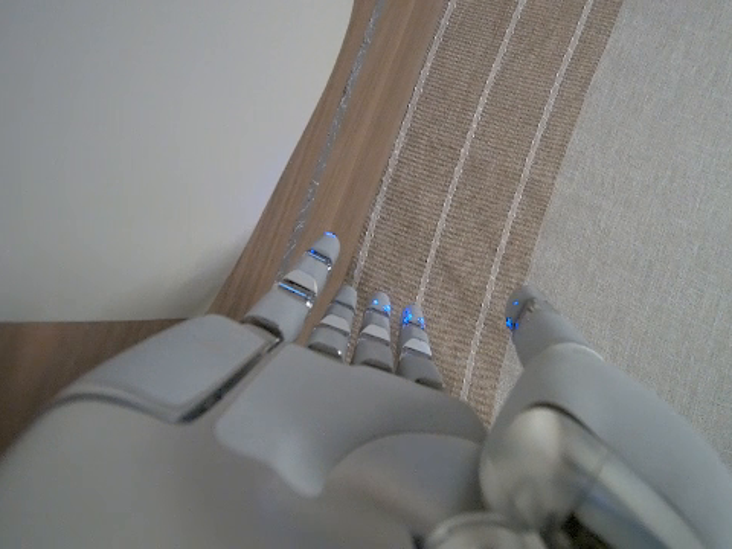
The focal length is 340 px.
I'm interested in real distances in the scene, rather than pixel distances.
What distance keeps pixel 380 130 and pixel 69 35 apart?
376mm

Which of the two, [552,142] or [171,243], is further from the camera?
[552,142]

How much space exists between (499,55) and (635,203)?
0.33 m

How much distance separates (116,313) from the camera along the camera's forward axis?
0.467 ft

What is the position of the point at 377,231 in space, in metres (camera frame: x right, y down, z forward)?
(0.022, -0.064, 0.559)

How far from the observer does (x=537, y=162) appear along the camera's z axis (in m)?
0.55

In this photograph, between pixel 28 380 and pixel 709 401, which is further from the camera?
pixel 709 401

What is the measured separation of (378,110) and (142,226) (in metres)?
0.32

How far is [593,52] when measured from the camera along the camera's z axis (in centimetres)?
55.6

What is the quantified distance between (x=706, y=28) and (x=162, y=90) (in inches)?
33.52

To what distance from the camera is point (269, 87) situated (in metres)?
0.19

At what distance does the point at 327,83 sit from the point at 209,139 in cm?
12.2

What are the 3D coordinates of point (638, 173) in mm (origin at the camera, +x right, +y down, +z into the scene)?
(462, -159, 533)

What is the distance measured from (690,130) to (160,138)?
2.510ft

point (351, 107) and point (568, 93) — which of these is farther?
point (568, 93)

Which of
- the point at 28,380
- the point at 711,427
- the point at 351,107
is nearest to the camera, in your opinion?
the point at 28,380

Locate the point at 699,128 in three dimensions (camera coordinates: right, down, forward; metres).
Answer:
(0.572, -0.231, 0.529)

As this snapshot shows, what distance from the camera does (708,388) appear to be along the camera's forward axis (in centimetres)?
49.6

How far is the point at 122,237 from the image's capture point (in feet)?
0.44

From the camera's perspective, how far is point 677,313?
1.672 feet

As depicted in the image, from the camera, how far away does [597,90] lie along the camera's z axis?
1.805 ft

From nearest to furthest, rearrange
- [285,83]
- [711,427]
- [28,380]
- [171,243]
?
[28,380] → [171,243] → [285,83] → [711,427]

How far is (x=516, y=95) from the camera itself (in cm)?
56.1
